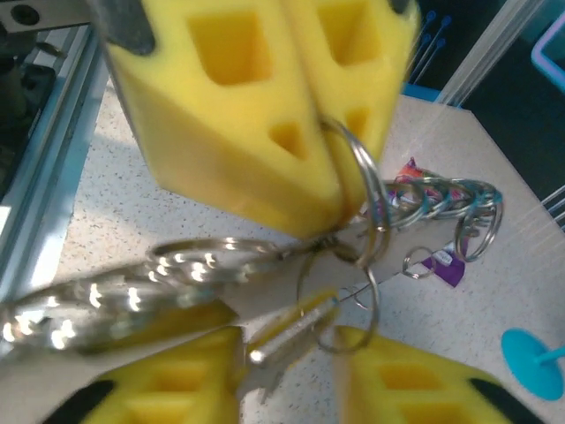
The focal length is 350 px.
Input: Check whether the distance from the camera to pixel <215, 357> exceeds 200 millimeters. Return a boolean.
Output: false
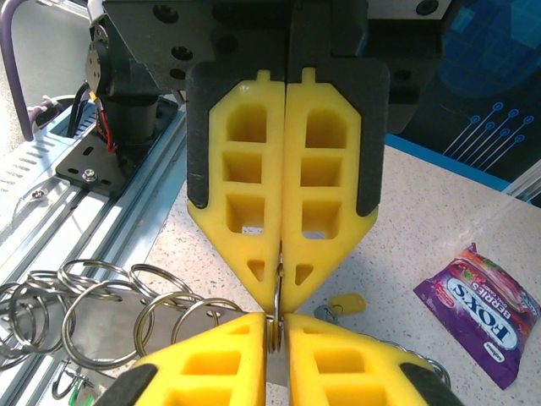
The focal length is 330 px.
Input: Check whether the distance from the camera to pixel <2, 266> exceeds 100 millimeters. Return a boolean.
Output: true
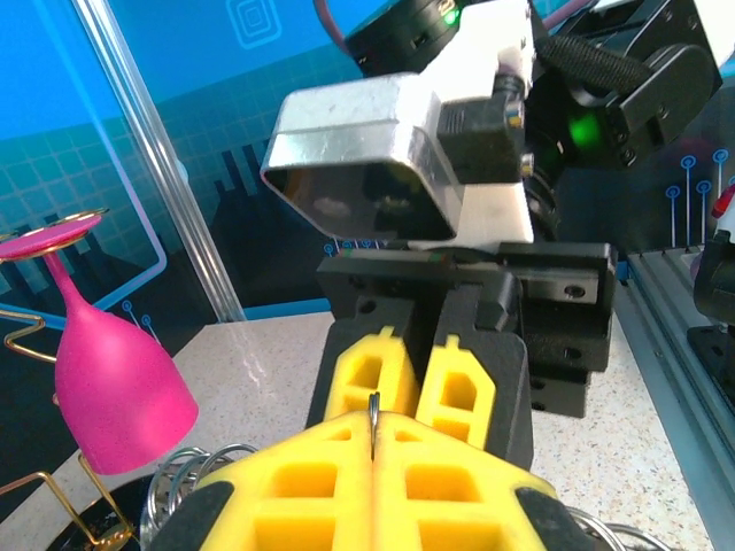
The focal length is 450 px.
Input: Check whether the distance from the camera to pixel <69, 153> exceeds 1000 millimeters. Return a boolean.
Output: false
